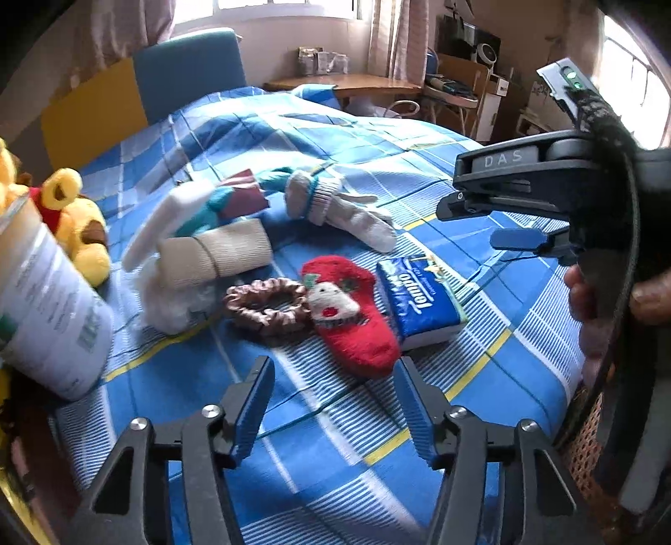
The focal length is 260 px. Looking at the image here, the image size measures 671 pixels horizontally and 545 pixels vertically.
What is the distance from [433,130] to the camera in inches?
18.98

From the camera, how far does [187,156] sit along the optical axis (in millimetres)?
398

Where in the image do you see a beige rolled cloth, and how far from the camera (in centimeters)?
(222, 252), 19.6 centimeters

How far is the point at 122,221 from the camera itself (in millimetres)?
288

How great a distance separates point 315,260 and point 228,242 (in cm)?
7.8

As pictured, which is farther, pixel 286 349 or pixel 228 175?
pixel 228 175

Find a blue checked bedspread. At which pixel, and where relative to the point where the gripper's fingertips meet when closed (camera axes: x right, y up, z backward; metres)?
(378, 419), offset (0.030, -0.049, -0.023)

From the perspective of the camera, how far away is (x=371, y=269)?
0.234 meters

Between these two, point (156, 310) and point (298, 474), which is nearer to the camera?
point (298, 474)

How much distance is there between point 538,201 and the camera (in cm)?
8.6

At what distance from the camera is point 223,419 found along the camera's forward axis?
0.238ft

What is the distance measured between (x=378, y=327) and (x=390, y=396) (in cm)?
4.9

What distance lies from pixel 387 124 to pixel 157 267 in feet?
1.764

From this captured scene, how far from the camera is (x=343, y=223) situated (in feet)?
0.825

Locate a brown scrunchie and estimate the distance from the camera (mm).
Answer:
(264, 306), 209 mm

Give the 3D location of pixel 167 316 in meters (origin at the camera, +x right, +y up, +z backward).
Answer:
(-0.131, -0.019, -0.173)

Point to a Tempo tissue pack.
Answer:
(420,298)

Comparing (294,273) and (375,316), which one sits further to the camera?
(294,273)

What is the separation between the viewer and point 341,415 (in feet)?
0.514

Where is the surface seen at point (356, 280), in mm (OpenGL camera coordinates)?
(17, 9, -190)

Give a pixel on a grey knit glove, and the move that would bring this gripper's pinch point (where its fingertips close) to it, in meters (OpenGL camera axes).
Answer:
[336, 206], offset (0.003, 0.121, -0.117)

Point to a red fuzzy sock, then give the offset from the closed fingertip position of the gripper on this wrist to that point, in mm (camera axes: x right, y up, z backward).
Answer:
(357, 319), offset (16, 17, -43)

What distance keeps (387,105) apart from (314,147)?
777mm
